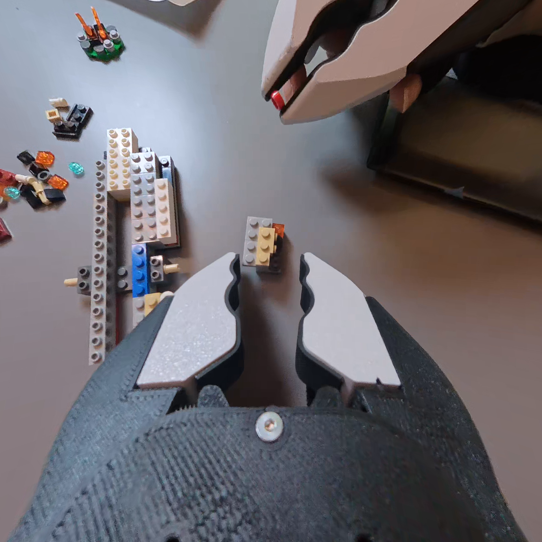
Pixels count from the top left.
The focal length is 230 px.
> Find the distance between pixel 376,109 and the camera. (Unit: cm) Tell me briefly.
Estimated at 19.2 centimetres.
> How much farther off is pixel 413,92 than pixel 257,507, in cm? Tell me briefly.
by 7.4 centimetres
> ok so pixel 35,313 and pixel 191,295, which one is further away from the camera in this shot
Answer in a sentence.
Pixel 35,313 is farther.
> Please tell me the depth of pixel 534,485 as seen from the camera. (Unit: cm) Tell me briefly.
Depth: 12.8 centimetres.
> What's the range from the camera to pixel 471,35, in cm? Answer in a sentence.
The camera is 9.5 centimetres from pixel 471,35.
